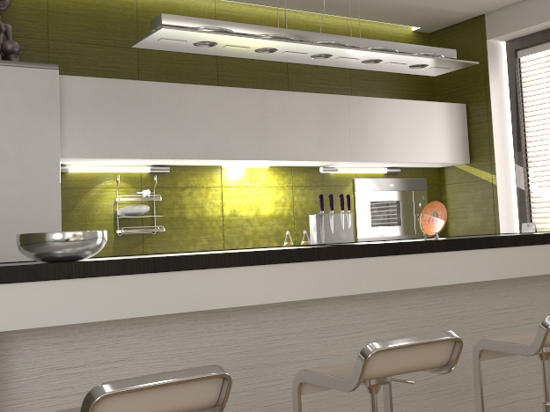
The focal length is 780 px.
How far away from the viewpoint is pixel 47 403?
2692mm

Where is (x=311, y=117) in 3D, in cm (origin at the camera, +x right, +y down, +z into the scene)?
(23, -55, 484)

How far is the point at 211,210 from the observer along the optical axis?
4.83 metres

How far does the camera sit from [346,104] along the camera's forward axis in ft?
16.3

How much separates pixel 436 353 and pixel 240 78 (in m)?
2.87

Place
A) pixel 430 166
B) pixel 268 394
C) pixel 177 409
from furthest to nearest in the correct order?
pixel 430 166 → pixel 268 394 → pixel 177 409

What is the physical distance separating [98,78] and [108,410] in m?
2.55

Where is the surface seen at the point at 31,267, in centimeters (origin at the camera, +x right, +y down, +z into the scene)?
(-75, 19, 248)

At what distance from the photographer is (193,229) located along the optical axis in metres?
4.76

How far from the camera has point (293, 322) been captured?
3.20 m

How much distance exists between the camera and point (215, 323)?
9.91ft

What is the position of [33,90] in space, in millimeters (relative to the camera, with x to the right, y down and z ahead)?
(-1176, -567, 3851)

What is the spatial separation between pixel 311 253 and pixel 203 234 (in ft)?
6.13

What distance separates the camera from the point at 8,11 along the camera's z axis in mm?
4264

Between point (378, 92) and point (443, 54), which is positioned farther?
point (378, 92)

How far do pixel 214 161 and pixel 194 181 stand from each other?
27cm

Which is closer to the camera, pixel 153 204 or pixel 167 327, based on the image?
pixel 167 327

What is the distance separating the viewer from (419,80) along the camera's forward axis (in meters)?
5.76

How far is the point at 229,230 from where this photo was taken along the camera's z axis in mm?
4881

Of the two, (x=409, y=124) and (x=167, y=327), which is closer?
(x=167, y=327)

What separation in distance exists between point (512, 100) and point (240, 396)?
329 cm

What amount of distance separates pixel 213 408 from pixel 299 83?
3.34 meters

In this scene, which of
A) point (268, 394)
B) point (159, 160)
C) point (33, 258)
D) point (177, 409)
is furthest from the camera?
point (159, 160)
